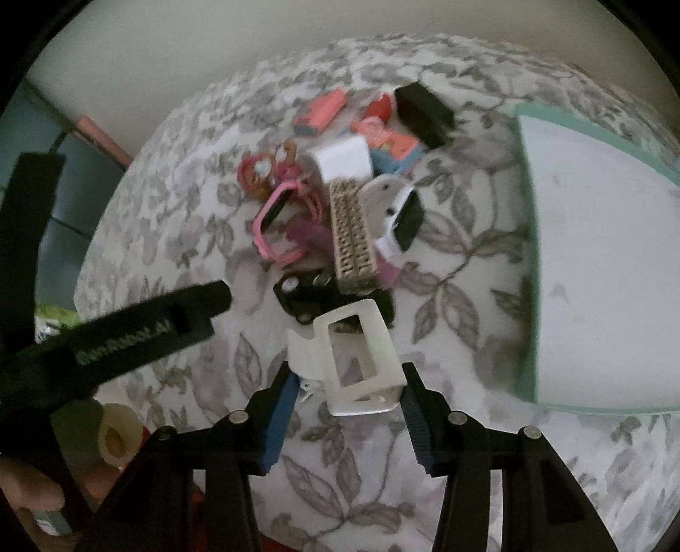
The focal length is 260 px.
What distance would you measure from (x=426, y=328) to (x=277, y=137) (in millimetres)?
259

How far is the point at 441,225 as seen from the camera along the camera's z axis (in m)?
0.164

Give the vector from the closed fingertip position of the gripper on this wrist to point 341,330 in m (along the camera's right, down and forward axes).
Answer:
(-0.003, -0.021, 0.000)

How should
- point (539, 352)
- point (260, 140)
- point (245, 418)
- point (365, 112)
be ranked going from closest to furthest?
point (245, 418)
point (539, 352)
point (365, 112)
point (260, 140)

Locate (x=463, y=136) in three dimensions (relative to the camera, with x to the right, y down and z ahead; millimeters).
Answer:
(103, -141, 177)

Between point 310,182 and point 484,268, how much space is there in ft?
0.436

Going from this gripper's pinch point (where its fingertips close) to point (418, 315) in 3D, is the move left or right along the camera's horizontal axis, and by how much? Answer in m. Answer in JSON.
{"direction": "right", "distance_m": 0.043}

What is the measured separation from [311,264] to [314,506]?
0.173m

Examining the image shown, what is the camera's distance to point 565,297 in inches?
4.79

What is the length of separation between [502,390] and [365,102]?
0.960 ft

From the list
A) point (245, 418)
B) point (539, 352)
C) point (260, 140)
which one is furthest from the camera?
point (260, 140)

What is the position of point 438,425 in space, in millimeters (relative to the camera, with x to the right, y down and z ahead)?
(29, 39, 70)

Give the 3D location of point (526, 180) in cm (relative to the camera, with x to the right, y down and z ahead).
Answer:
(12.6, -8.2, 13.5)

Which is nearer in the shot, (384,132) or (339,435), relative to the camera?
(339,435)

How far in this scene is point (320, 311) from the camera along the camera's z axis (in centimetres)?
15.2

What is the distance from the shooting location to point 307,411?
0.158 metres

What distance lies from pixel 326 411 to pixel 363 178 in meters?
0.163

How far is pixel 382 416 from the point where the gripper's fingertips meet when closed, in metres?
0.042

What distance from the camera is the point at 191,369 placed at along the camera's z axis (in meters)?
0.199

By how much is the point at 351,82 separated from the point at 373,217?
0.238 m

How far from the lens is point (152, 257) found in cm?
27.0

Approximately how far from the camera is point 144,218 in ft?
1.039

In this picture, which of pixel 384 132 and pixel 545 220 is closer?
pixel 545 220

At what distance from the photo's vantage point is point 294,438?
15.5 centimetres

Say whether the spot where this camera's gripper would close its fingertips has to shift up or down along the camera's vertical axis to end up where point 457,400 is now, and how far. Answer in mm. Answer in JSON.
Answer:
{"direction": "down", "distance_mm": 22}

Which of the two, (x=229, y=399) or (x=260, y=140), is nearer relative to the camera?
(x=229, y=399)

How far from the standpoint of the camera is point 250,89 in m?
0.337
